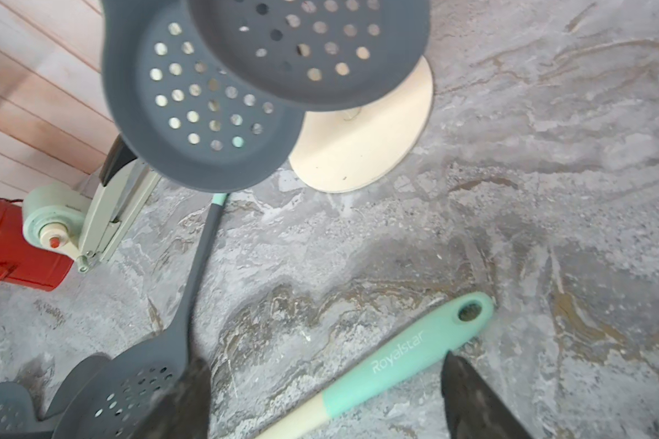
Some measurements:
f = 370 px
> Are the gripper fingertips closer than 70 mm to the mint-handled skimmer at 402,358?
No
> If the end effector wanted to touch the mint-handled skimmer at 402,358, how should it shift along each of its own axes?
Right: 37 mm, down: 87 mm, forward: 74 mm
